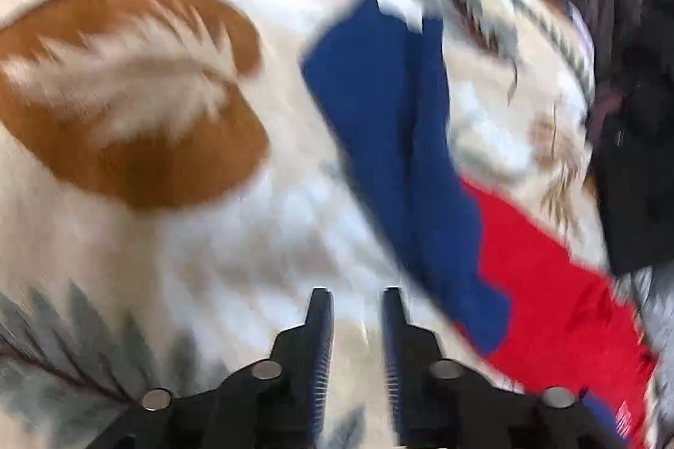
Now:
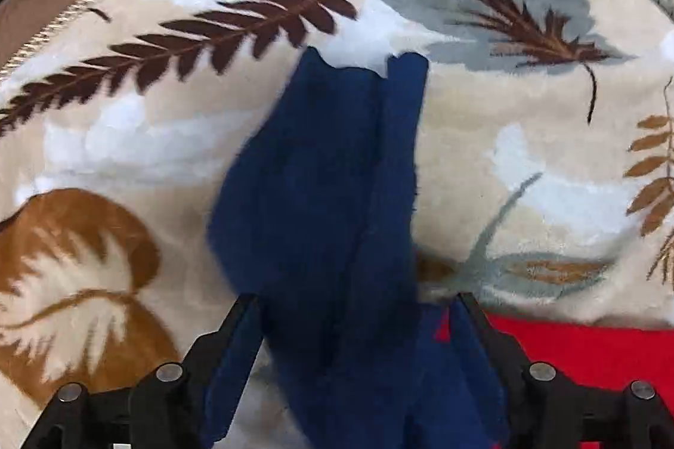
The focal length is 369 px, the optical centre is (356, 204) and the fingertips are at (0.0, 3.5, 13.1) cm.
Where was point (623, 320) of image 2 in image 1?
[529, 219]
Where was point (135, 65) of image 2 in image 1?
out of view
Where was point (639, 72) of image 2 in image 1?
[542, 87]
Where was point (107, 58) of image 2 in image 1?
out of view
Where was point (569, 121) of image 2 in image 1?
[499, 96]
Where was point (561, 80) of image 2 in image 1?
[498, 70]
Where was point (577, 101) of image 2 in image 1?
[505, 87]
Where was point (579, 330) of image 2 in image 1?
[510, 203]
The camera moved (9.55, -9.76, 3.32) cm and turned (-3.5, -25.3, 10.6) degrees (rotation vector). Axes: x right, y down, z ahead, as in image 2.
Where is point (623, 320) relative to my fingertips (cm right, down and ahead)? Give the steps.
In image 1: (529, 219)
Lens distortion: too large to triangulate
Depth ≈ 15.2 cm
Right of the camera ≈ 14.4 cm
Down from the camera ≈ 6.2 cm
Offset = (right, down, depth) − fingertips = (14.4, 6.2, 15.2) − (0.0, 3.5, 13.1) = (14.4, 2.7, 2.1) cm
If I closed now, would that point be between the fingertips? no
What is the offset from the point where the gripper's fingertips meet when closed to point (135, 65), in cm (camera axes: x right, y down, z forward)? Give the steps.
In image 1: out of view, so can't triangulate
Depth ≈ 16.0 cm
Right of the camera ≈ -11.7 cm
Down from the camera ≈ -7.4 cm
Offset = (right, down, depth) − fingertips = (-11.7, -7.4, 16.0) − (0.0, 3.5, 13.1) = (-11.7, -10.9, 2.9) cm
If I closed now, would that point be between the fingertips? no
